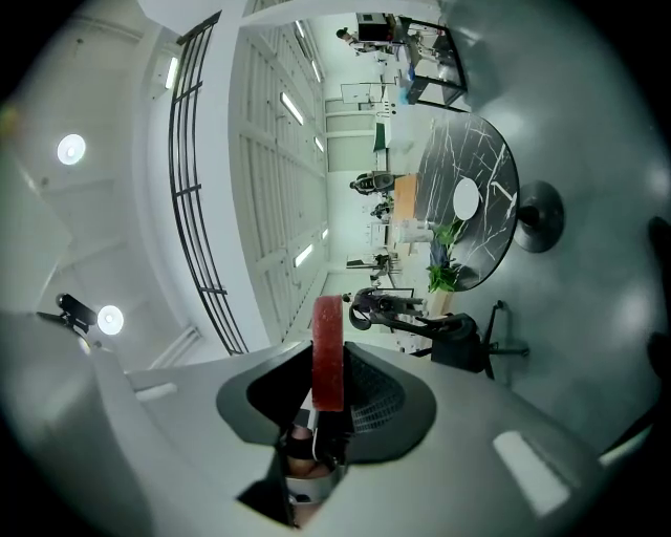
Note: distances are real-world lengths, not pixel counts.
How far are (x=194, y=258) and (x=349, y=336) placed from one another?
3775 mm

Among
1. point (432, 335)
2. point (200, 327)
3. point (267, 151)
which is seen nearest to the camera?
point (432, 335)

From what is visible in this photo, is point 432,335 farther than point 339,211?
No

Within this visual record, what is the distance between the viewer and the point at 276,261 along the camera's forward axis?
2949mm

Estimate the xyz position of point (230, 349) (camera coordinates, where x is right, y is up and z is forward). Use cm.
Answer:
(-241.9, -191.5, 309.2)

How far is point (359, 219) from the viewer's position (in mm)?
7210

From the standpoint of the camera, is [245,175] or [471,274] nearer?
[471,274]

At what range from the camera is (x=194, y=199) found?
1.787 meters

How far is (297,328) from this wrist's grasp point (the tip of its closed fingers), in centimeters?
434.7

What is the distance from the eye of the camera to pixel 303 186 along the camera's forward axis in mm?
4578

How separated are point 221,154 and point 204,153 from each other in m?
0.289

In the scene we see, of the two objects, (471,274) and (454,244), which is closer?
(471,274)

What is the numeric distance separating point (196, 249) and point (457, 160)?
3199mm

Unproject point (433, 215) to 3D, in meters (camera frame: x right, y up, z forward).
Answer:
(0.582, 0.306, 0.810)

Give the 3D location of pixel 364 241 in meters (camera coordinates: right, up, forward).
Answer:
(1.493, 1.278, 7.548)

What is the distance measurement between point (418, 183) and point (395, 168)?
548.2 cm

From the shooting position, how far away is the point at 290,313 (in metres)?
4.044

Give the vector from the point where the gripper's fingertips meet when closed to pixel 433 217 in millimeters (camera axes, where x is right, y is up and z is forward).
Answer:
(587, 346, 703)

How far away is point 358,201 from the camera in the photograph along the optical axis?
22.631 feet

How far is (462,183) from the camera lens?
1.637 feet

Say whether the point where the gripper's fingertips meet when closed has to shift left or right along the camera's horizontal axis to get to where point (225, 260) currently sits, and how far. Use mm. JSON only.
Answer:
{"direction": "left", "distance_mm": 1415}

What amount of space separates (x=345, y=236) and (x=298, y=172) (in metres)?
4.034

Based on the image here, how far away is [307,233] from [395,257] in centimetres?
326.8

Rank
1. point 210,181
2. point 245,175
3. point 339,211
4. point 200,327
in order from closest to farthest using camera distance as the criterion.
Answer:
point 210,181
point 245,175
point 200,327
point 339,211

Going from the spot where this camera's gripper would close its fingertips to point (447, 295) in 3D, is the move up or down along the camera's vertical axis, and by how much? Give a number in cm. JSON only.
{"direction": "down", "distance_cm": 33.4}

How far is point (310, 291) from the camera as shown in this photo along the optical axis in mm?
5717

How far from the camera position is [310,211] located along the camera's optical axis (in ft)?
17.859
